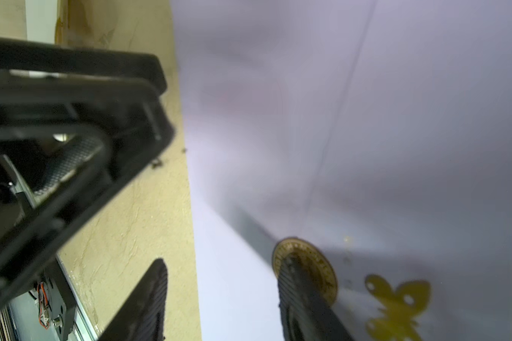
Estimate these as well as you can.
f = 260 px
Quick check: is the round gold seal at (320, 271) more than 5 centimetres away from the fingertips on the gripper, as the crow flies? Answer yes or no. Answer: no
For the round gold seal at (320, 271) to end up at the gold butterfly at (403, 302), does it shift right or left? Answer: right
